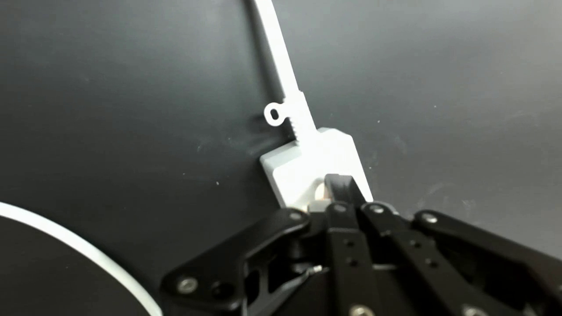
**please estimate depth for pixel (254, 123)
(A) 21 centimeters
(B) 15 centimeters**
(A)

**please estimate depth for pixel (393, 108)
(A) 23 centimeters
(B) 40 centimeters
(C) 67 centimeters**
(A)

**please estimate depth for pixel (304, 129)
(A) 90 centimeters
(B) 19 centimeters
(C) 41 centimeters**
(B)

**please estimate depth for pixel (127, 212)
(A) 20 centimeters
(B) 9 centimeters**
(A)

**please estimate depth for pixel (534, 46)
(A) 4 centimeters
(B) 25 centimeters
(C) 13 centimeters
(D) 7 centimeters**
(B)

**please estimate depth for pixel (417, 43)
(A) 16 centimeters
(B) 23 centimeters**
(B)

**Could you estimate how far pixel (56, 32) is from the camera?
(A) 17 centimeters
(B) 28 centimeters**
(A)

